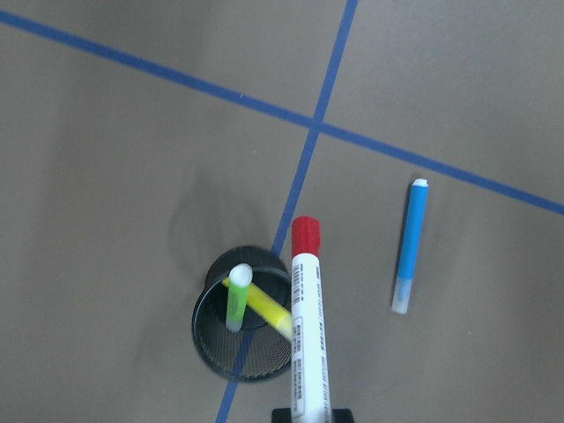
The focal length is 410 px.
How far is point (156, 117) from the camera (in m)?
0.371
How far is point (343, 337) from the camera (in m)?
0.415
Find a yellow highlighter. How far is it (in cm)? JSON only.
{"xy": [277, 316], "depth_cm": 30.5}
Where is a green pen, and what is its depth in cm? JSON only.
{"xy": [241, 273], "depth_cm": 28.5}
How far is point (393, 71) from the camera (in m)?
0.393
